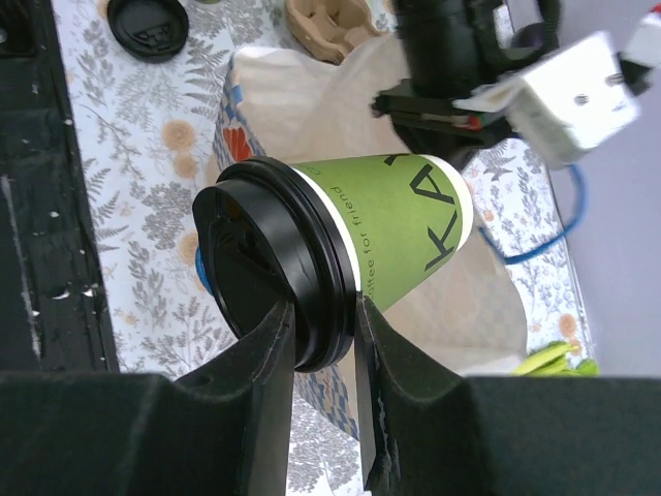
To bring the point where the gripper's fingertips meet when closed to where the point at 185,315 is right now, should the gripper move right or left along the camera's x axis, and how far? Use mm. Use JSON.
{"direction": "left", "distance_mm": 177}

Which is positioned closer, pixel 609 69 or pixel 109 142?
pixel 609 69

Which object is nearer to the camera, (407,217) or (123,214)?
(407,217)

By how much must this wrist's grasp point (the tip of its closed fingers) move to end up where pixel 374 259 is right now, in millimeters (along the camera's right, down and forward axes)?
(18, -16, 5)

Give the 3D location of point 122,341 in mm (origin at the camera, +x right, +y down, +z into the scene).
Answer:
(-244, 104, 471)

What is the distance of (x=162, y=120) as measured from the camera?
510 millimetres

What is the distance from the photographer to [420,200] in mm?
182

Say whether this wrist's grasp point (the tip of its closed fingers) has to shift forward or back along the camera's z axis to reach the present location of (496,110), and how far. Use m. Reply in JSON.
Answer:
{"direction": "forward", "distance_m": 0.060}

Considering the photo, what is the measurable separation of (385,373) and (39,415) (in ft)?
0.193

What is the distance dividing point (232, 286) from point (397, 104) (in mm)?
172

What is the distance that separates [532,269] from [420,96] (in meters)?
0.520

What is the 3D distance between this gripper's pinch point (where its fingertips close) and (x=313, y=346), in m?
0.016

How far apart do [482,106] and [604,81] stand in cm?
5.5

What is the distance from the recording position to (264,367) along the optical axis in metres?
0.082

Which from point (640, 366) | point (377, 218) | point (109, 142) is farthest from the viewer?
point (640, 366)

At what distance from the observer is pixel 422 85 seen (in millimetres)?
249

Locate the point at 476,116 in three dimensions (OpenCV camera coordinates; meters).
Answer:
(0.079, -0.074, 0.219)

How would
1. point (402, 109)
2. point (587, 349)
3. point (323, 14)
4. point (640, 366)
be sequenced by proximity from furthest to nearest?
point (587, 349) → point (640, 366) → point (323, 14) → point (402, 109)

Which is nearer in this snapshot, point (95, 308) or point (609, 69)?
point (609, 69)

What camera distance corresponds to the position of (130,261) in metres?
0.482

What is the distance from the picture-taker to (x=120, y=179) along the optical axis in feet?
1.599

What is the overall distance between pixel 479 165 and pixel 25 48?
2.090 feet

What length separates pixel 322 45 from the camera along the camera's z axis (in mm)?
522

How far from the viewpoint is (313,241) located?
0.447 feet

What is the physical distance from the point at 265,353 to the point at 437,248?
123mm

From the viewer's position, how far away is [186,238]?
19.89 inches

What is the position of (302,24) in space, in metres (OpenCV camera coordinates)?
(-0.037, -0.292, 0.516)
